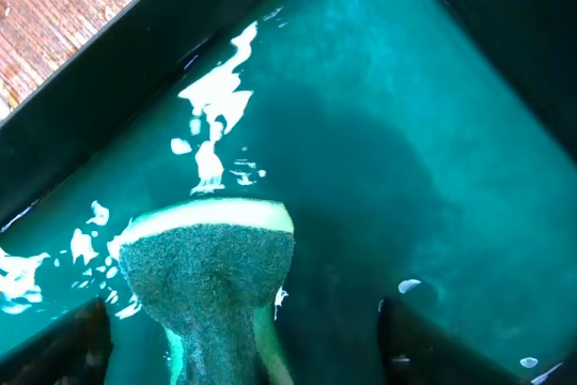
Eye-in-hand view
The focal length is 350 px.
From the end effector fingertips to the sponge it is 22 millimetres.
